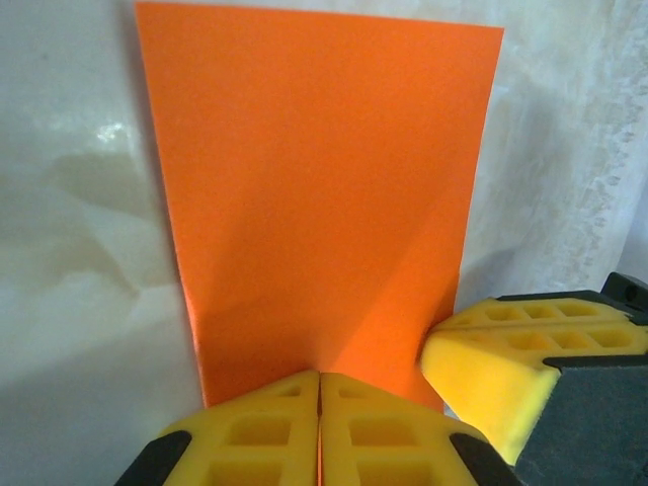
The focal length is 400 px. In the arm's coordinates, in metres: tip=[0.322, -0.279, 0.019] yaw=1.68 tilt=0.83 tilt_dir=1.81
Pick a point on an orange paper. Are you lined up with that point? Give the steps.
Orange paper: at (320, 134)
Where the gripper would land if lowered straight down: (311, 385)
Offset right in the image ≈ 0.000 m
Offset up in the image ≈ 0.058 m
Image right, in the arm's axes = (cos(yaw), sin(yaw)) = (cos(1.68), sin(1.68)) = (-0.109, 0.994)
Image up, in the arm's axes = (-sin(yaw), cos(yaw)) = (-0.994, -0.109)
Move = offset right · image right + offset up · image up = 0.000 · (-0.109, 0.994) + 0.058 · (-0.994, -0.109) = (-0.058, -0.006) m
New position = tip + move = (0.322, -0.279) + (-0.058, -0.006) = (0.264, -0.285) m
Distance to move = √((-0.058)² + (-0.006)²) = 0.058 m
Lined up (within 0.02 m)? 0.058 ≥ 0.02, so no
